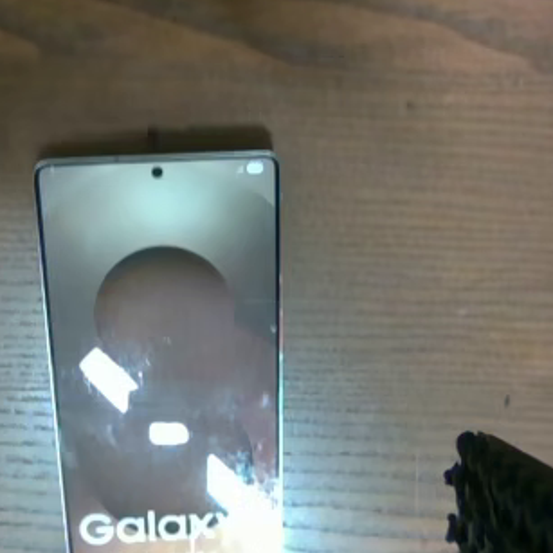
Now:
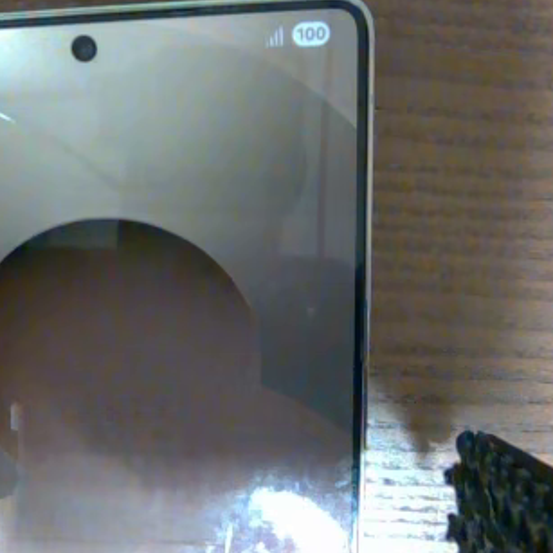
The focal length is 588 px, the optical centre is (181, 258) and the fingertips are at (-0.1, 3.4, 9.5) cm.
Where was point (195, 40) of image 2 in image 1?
[205, 170]
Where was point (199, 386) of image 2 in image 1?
[204, 324]
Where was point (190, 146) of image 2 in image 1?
[201, 215]
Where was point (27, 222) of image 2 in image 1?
[128, 246]
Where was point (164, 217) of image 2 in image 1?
[190, 245]
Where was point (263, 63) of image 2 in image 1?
[234, 181]
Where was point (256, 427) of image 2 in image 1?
[230, 345]
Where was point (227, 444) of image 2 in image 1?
[217, 353]
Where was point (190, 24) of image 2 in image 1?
[203, 163]
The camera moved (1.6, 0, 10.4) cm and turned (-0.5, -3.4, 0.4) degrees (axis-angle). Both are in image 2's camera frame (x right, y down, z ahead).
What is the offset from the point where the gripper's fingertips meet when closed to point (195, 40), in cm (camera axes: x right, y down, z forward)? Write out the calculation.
Match in image 1: (205, 170)
Lens distortion: small
Corrected for the turn = (205, 170) rotated by (0.5, 3.4, -0.4) degrees = (239, 164)
Parallax in y = 164 - 40 = 124 px
Pixels from centre = 164 - 258 = -94 px
Depth = (focal length * move down - pixels from centre * move ahead) / parallax = (588 * 0 - (-94) * 10.4) / 124 = (0 - (-977.6)) / 124 = 977.6 / 124 = 7.9 cm
Right of the camera = (x - centre x) * depth / focal length = (195 - 181) * 7.9 / 588 = 0.2 cm
Down from the camera = (y - centre y) * depth / focal length = (40 - 258) * 7.9 / 588 = -2.9 cm
Offset = (right, down, depth) - fingertips = (0.2, -2.9, 7.9) - (-0.1, 3.4, 9.5) = (0.3, -6.3, -1.6) cm
Between the fingers? no
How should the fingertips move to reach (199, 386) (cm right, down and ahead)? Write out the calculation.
Match in image 1: (204, 324)
Lens distortion: small
Corrected for the turn = (204, 324) rotated by (0.5, 3.4, -0.4) degrees = (239, 319)
Parallax in y = 319 - 386 = -67 px
Pixels from centre = 319 - 258 = 61 px
Depth = (focal length * move down - pixels from centre * move ahead) / parallax = (588 * 0 - 61 * 10.4) / (-67) = (0 - 634.4) / (-67) = -634.4 / (-67) = 9.5 cm
Right of the camera = (x - centre x) * depth / focal length = (199 - 181) * 9.5 / 588 = 0.3 cm
Down from the camera = (y - centre y) * depth / focal length = (386 - 258) * 9.5 / 588 = 2.1 cm
Offset = (right, down, depth) - fingertips = (0.3, 2.1, 9.5) - (-0.1, 3.4, 9.5) = (0.4, -1.3, 0.0) cm
Between the fingers? maybe
